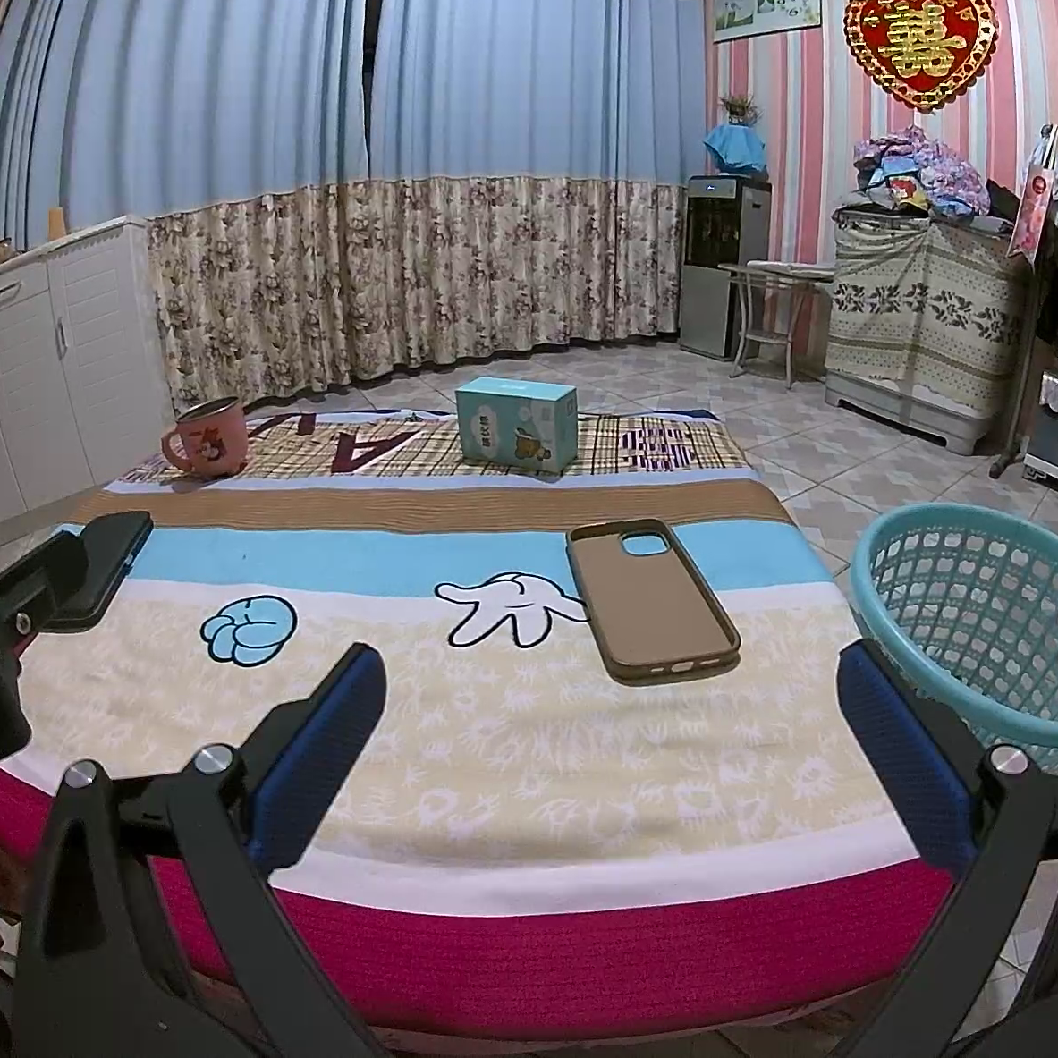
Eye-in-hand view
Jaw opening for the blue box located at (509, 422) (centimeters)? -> 7.8cm.
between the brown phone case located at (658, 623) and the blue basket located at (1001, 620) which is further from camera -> The blue basket.
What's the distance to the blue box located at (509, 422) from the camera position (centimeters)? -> 49.0cm.
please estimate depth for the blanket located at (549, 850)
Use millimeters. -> 179mm.
